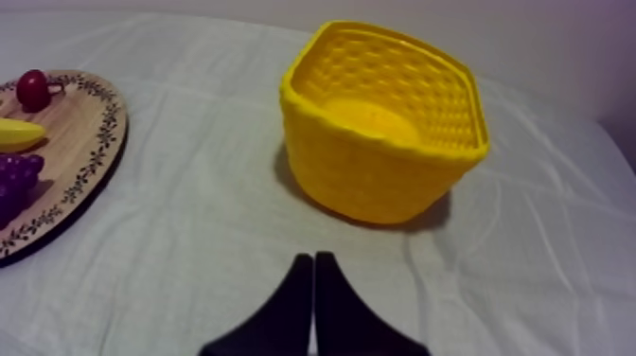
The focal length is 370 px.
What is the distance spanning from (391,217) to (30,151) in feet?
1.268

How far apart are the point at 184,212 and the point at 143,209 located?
38mm

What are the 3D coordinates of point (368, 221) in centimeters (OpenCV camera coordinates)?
(3.6, 3.7, 32.9)

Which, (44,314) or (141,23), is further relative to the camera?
(141,23)

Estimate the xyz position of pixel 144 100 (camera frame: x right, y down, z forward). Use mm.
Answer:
(-222, -95, 395)

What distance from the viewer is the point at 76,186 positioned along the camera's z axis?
0.280 meters

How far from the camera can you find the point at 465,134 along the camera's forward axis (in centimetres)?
34.0

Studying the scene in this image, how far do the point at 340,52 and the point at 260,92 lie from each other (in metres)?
0.112

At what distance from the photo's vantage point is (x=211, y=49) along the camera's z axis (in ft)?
1.651

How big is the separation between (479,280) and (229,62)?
417mm

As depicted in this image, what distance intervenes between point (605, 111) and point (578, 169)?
28.5 centimetres

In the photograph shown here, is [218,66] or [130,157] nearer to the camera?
[130,157]

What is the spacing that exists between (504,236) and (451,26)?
38.7cm

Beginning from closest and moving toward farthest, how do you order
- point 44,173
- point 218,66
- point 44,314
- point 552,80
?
1. point 44,314
2. point 44,173
3. point 218,66
4. point 552,80

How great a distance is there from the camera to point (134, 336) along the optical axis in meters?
0.219

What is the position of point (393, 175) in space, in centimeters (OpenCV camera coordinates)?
(4.9, -0.3, 27.8)

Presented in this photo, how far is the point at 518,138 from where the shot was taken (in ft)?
1.668

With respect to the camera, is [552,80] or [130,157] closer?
[130,157]

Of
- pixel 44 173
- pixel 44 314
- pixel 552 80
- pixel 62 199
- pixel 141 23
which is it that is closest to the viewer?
pixel 44 314

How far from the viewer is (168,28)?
53.1cm

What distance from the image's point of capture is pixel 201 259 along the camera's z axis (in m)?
0.277

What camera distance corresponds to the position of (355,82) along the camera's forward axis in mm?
448

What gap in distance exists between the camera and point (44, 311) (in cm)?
20.6
